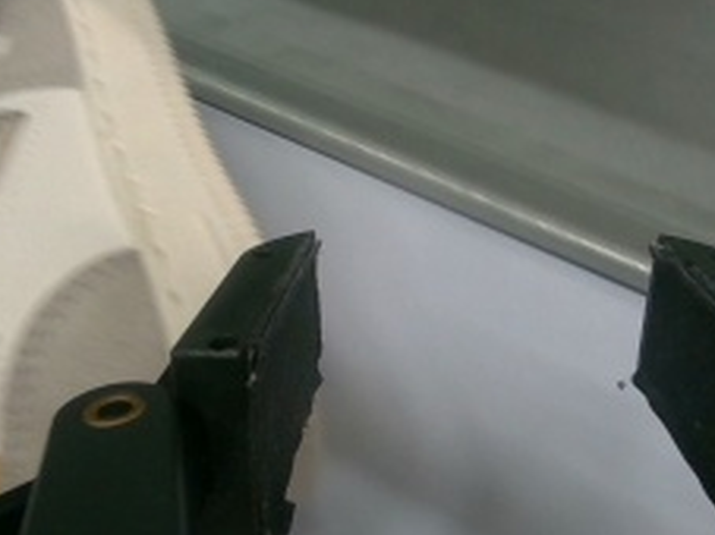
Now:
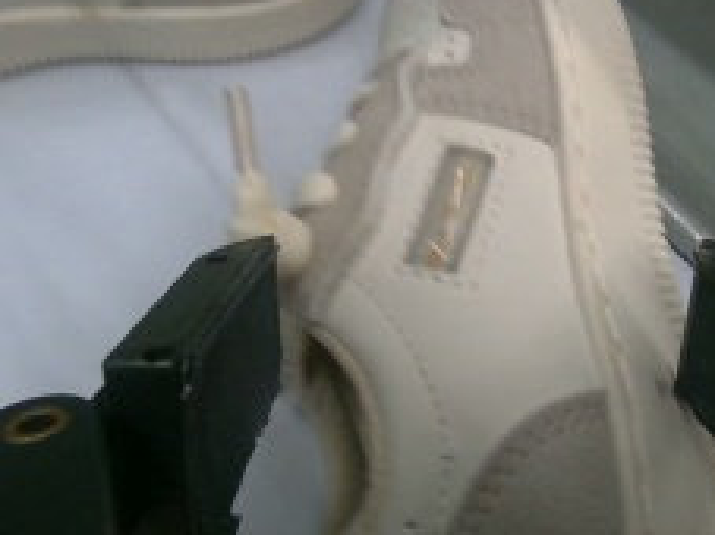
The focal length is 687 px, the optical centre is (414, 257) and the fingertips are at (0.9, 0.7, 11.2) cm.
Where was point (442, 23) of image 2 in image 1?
out of view
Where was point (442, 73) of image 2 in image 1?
out of view
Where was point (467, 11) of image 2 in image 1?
[9, 16]
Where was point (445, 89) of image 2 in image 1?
out of view
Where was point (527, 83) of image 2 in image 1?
[50, 48]
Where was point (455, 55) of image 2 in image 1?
out of view
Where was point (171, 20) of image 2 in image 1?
out of view
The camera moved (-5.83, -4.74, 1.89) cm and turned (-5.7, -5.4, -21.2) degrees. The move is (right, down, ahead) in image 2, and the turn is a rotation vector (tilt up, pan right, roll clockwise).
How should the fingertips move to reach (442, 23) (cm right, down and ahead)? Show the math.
In image 1: out of view, so can't triangulate
Estimated depth ≈ 13.4 cm
Right of the camera = (x − centre x) × depth ÷ focal length = (442 − 414) × 13.4 ÷ 687 = 0.5 cm
Down from the camera = (y − centre y) × depth ÷ focal length = (23 − 257) × 13.4 ÷ 687 = -4.6 cm
From the fingertips = (right, down, depth) − fingertips = (0.5, -4.6, 13.4) − (0.9, 0.7, 11.2) = (-0.4, -5.3, 2.2) cm
Would closing now pinch that exact spot? no
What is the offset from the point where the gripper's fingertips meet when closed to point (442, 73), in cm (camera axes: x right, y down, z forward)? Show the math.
In image 1: out of view, so can't triangulate
Estimated depth ≈ 12.5 cm
Right of the camera = (x − centre x) × depth ÷ focal length = (442 − 414) × 12.5 ÷ 687 = 0.5 cm
Down from the camera = (y − centre y) × depth ÷ focal length = (73 − 257) × 12.5 ÷ 687 = -3.3 cm
From the fingertips = (right, down, depth) − fingertips = (0.5, -3.3, 12.5) − (0.9, 0.7, 11.2) = (-0.4, -4.0, 1.3) cm
Would closing now pinch that exact spot? no
